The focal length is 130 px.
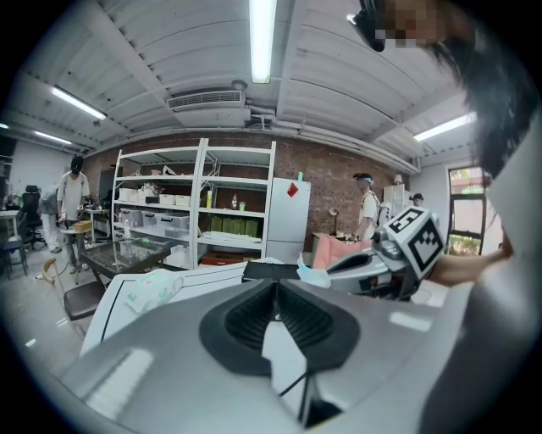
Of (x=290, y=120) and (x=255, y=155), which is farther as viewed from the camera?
(x=290, y=120)

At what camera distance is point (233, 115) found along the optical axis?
5.670 ft

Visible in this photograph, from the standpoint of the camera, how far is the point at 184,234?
155.3 centimetres

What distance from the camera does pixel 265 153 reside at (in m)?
1.611

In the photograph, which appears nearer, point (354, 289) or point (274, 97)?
point (354, 289)

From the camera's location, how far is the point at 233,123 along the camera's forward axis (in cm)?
194.5

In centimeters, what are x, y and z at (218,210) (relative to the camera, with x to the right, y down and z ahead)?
(-75.7, -8.3, 162.9)

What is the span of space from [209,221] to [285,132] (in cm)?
209.7

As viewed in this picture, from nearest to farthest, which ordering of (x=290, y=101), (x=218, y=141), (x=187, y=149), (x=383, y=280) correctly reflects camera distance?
(x=383, y=280), (x=187, y=149), (x=290, y=101), (x=218, y=141)

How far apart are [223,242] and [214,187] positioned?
3.497 ft

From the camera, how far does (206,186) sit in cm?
210.7

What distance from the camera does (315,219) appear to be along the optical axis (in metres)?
2.384

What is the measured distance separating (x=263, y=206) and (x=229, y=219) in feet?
2.213

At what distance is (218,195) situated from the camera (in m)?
2.184

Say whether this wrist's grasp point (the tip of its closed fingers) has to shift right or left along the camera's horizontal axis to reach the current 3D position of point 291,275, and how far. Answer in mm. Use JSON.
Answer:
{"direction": "right", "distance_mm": 56}

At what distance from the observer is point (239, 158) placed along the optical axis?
6.210 ft

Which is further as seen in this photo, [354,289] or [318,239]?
[318,239]

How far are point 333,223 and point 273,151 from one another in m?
1.758

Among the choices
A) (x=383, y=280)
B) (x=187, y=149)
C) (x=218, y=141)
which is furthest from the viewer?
(x=218, y=141)

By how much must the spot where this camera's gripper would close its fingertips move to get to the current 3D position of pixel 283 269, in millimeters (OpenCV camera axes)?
(28, 159, 386)

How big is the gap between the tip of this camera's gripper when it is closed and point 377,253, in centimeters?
17.4

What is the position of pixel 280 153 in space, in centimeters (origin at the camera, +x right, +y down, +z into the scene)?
(11.8, -120.0, 228.3)

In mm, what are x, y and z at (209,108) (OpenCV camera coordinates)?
(-1029, -1714, 1538)

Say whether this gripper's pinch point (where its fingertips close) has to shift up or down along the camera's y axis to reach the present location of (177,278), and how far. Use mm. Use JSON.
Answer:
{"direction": "down", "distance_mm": 154}

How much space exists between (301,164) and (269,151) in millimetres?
927

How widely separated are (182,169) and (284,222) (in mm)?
2239

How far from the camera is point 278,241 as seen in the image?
171.7cm
